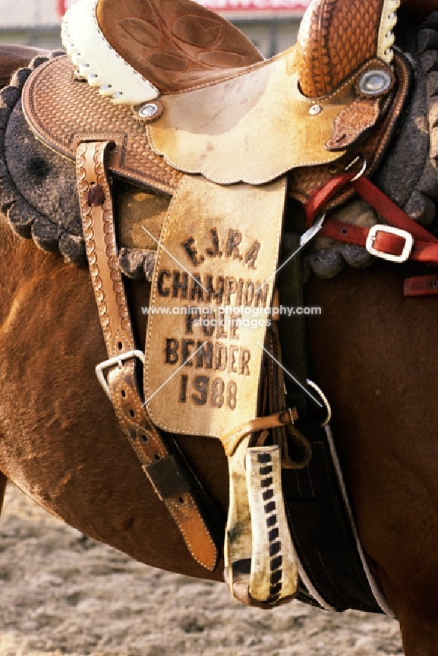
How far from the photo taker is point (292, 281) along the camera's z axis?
148 centimetres

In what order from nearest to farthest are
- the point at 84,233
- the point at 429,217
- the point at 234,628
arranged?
the point at 429,217 → the point at 84,233 → the point at 234,628

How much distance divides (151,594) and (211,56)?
2296 millimetres

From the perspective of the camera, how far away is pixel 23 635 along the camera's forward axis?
3156 millimetres

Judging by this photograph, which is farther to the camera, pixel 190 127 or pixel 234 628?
pixel 234 628

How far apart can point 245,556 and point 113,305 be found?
1.75 ft

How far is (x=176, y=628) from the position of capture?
3.22 metres

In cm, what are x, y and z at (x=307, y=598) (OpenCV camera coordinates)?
(19, 59, 186)

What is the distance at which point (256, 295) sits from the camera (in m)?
1.50

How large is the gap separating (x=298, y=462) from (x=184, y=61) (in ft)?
3.14

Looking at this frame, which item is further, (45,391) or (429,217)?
(45,391)

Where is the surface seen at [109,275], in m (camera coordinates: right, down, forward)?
(-0.21, -0.10, 1.63)

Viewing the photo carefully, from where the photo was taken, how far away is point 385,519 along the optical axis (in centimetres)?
150

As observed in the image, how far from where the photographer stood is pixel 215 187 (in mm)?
1574

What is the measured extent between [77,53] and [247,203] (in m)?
0.57

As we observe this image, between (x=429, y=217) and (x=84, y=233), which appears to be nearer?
(x=429, y=217)

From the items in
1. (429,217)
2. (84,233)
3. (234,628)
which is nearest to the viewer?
(429,217)

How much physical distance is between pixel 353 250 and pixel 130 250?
441mm

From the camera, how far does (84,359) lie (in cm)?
169

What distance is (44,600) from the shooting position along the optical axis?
3.46 metres

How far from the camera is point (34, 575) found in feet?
12.0

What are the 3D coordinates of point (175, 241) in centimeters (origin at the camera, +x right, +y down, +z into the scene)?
(-8, -16, 158)

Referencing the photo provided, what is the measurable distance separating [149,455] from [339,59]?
82cm
